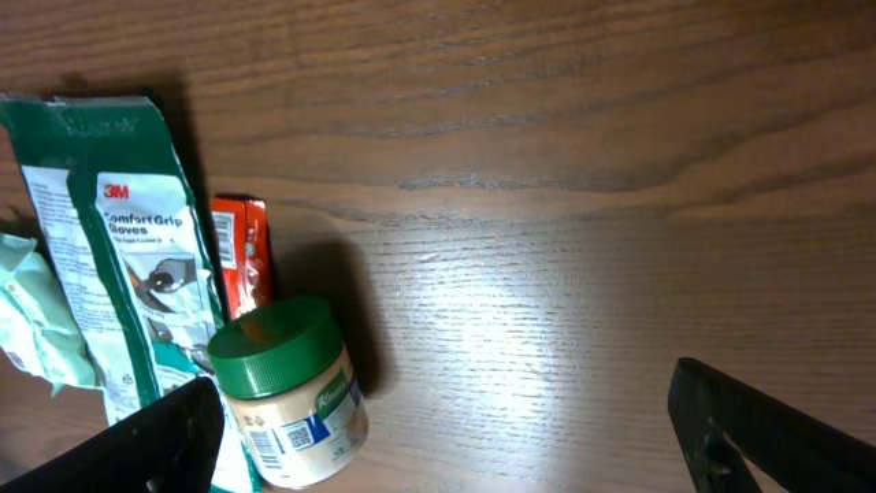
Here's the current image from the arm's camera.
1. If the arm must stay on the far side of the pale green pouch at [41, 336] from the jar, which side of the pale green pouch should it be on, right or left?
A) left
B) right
A) left
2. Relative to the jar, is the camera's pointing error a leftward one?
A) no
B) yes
A) no
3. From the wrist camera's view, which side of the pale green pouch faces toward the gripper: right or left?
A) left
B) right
B) right
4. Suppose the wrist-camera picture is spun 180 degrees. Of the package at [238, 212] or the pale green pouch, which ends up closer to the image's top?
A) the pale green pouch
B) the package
A) the pale green pouch
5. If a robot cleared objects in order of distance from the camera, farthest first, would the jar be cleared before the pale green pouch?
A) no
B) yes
A) no
